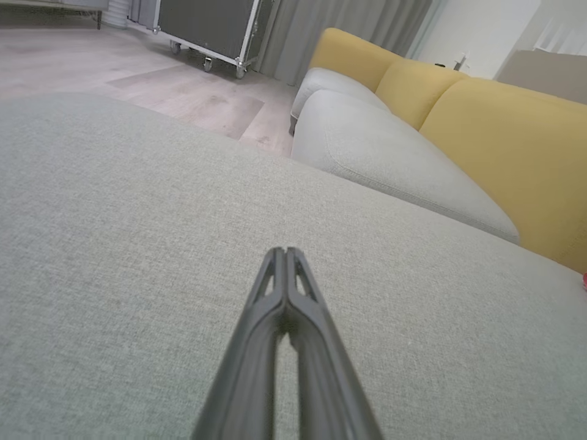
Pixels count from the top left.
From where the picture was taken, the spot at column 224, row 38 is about 228 centimeters away.
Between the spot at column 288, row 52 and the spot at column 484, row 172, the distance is 292 centimeters.
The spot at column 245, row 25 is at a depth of 224 centimeters.
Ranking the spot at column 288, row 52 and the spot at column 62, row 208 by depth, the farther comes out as the spot at column 288, row 52.
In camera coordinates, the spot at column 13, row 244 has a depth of 16 centimeters.
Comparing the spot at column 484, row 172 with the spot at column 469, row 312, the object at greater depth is the spot at column 484, row 172.
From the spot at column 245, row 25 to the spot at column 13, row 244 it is 255 centimeters.
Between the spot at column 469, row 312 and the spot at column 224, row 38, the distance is 259 centimeters.
